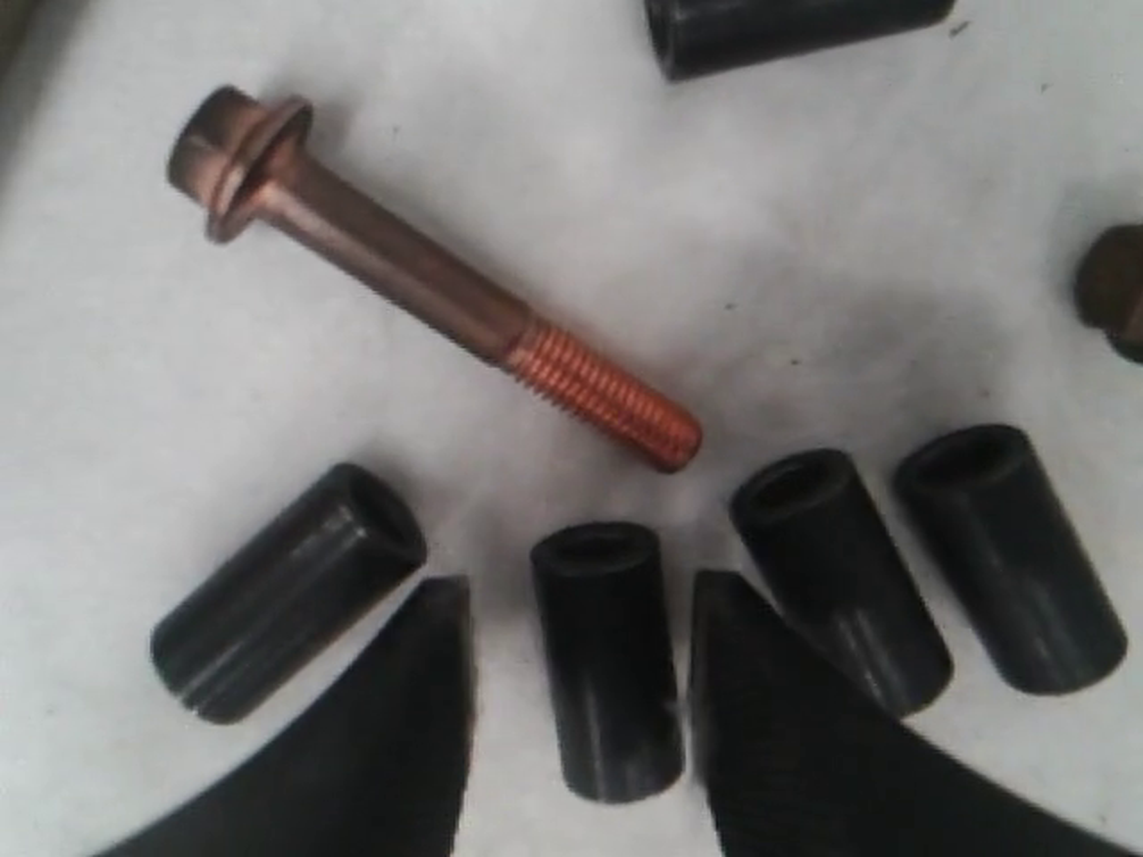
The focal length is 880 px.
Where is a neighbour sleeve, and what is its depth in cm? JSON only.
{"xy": [840, 579], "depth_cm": 11.5}
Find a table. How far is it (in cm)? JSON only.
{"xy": [858, 268], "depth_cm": 12.1}
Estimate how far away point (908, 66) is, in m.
0.115
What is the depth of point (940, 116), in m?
0.117
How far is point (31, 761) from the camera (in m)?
0.128
